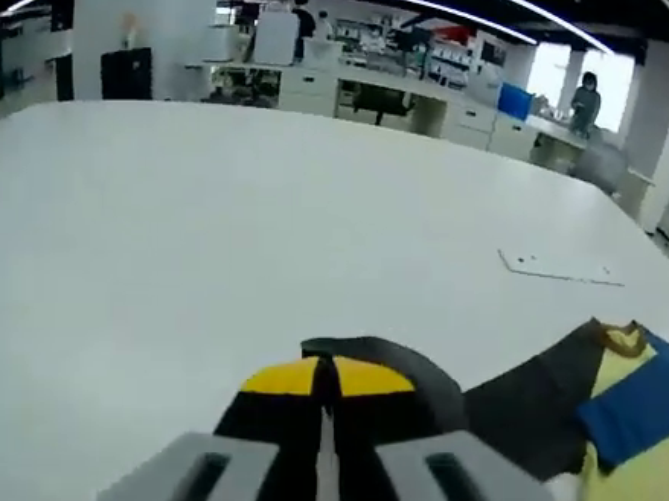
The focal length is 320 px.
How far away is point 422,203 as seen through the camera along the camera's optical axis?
1.717ft

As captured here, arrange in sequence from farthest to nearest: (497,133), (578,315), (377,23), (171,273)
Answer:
(377,23) > (497,133) > (578,315) > (171,273)

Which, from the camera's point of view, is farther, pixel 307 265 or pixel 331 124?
pixel 331 124

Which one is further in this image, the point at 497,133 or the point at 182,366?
the point at 497,133

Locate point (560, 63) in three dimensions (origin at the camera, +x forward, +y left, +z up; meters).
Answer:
(4.195, -4.367, 3.422)

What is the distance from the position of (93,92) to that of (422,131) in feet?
8.962

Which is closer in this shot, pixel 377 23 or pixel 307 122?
pixel 307 122

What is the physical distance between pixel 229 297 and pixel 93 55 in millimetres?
2609

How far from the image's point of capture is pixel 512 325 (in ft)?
1.043

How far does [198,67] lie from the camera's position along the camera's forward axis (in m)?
2.179

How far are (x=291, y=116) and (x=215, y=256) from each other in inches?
25.12

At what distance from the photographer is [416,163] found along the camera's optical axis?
26.65 inches

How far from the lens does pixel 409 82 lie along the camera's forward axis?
227.2 centimetres

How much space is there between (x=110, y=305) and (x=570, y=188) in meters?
1.144

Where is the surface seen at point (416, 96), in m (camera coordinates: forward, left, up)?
(2.668, -0.778, 1.410)

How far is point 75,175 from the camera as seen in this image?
427mm

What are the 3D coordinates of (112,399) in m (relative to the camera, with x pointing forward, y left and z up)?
(0.184, 0.168, -0.120)

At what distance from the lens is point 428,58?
15.738ft

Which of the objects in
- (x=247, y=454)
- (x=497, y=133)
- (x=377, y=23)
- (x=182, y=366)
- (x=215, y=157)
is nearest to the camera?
(x=247, y=454)

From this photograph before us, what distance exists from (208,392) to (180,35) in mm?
2618

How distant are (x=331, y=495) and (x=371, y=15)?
6630 millimetres

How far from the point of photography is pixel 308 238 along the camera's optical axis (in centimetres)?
39.5

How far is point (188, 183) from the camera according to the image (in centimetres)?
45.9
